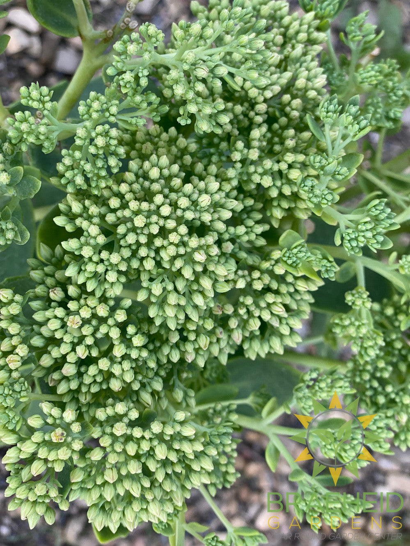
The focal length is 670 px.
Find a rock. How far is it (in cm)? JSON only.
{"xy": [23, 20], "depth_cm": 35.0}
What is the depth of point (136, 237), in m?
0.230
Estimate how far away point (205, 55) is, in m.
0.232
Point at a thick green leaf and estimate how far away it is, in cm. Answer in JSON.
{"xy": [337, 289], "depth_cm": 29.4}
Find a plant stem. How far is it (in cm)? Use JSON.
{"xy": [309, 360], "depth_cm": 29.3}
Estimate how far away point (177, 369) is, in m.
0.257
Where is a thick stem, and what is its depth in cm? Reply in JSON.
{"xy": [81, 78], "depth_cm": 25.9}
